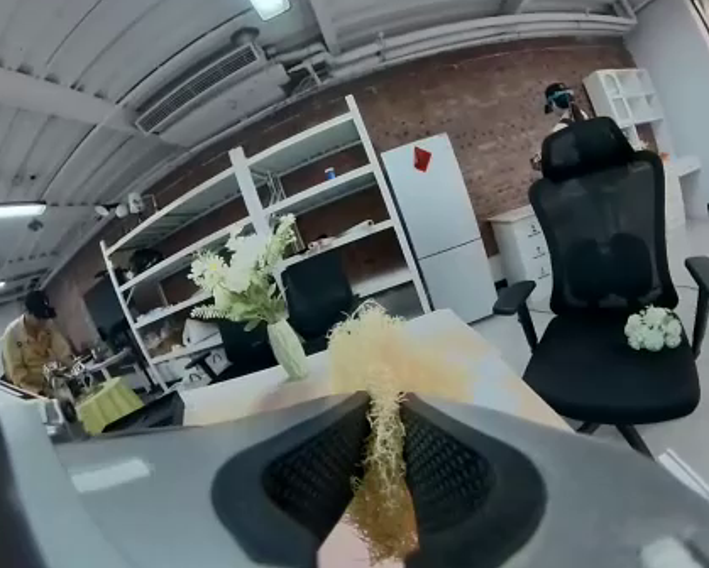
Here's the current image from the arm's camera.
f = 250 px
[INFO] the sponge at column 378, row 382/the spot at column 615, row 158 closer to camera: The sponge at column 378, row 382.
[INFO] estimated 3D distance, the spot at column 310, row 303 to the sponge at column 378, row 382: 1.7 m.
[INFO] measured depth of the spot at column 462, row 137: 2.1 m.
